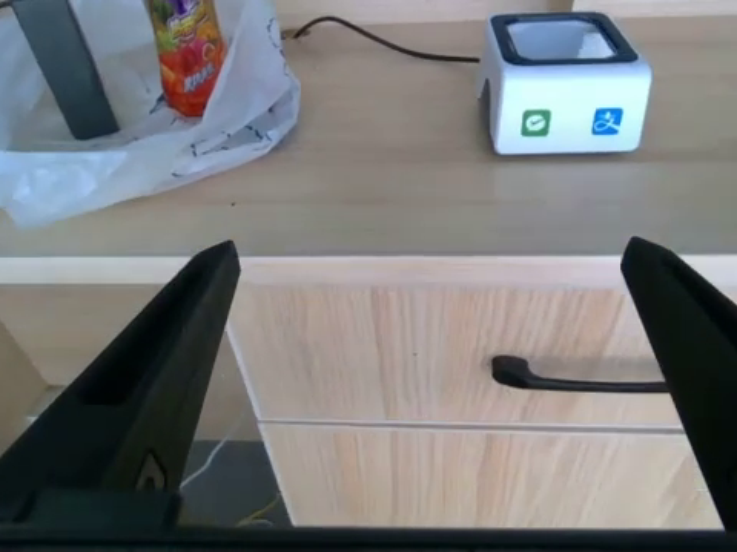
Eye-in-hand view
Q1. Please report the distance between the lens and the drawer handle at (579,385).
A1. I'd estimate 10.7 in.

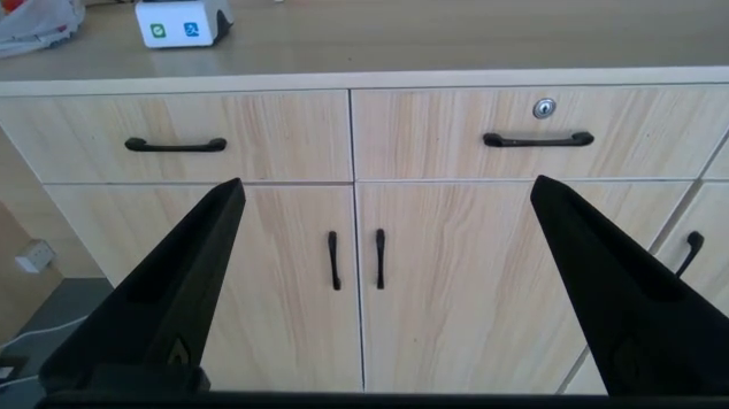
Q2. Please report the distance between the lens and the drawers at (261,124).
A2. I'd estimate 16.2 in.

